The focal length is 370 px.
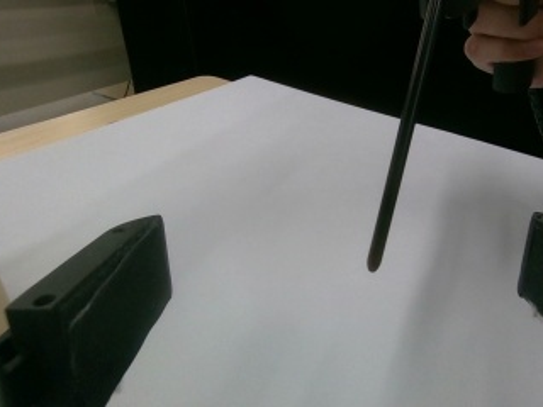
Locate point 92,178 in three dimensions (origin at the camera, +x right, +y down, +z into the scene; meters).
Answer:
(-0.164, -0.023, 0.357)

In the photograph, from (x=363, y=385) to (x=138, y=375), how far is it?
0.124m

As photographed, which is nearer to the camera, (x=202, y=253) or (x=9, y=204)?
(x=202, y=253)

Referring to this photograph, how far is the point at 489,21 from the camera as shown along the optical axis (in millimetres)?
199

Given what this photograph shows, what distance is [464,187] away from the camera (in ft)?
1.267

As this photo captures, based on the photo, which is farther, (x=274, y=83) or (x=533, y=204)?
(x=274, y=83)

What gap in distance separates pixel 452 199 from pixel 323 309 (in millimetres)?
209

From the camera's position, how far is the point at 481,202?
363 millimetres

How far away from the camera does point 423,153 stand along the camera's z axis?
0.446m

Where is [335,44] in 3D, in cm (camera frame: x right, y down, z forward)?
(18.8, -46.5, 106.3)

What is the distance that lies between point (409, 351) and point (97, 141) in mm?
372

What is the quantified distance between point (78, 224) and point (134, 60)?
1.175 m

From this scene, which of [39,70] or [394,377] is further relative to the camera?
[39,70]

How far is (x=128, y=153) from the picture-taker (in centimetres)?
40.0

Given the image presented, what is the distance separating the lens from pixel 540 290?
0.246 feet

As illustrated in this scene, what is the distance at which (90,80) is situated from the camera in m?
1.653

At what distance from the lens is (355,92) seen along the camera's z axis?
1091 mm

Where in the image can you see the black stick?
(403, 134)
